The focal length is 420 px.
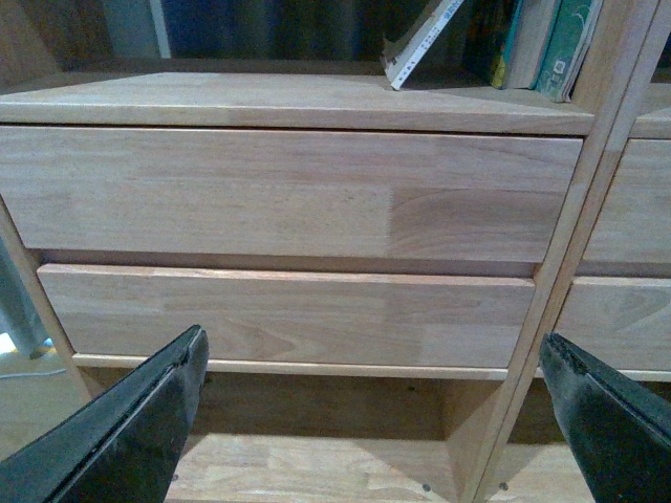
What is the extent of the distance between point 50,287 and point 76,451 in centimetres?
51.1

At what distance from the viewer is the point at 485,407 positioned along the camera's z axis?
0.611 metres

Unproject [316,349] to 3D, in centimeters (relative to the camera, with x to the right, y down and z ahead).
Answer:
(-2.3, 11.4, 51.7)

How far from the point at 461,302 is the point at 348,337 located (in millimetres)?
139

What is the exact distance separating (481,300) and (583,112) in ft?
0.690

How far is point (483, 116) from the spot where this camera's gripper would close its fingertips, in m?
0.317

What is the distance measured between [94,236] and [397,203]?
317 millimetres

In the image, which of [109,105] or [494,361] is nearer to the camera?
[109,105]

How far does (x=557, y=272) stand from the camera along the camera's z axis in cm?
44.5

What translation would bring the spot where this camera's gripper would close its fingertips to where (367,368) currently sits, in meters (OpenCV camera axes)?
(0.032, 0.119, 0.428)

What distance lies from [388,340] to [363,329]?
35 mm

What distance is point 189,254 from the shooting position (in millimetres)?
456

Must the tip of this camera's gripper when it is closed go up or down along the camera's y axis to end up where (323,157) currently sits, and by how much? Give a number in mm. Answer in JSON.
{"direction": "up", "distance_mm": 112}

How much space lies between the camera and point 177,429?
3.41 inches

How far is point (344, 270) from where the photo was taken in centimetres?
46.1

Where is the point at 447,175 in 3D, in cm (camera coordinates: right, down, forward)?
(10.4, -7.5, 38.6)

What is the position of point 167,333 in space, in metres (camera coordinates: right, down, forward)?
(-0.206, 0.094, 0.513)

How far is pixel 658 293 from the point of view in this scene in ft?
1.502

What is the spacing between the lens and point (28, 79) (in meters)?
0.466

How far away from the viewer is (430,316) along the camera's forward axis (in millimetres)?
483

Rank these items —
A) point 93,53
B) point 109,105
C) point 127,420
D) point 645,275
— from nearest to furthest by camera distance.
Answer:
1. point 127,420
2. point 109,105
3. point 645,275
4. point 93,53

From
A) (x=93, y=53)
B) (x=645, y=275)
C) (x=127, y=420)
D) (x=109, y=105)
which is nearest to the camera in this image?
(x=127, y=420)

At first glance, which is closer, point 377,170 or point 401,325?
point 377,170

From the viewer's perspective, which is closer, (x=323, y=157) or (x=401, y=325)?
(x=323, y=157)

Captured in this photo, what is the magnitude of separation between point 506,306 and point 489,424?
227mm

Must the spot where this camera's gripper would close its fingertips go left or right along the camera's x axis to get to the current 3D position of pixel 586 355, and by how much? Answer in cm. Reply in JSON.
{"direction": "right", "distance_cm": 4.5}

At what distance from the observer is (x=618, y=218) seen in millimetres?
410
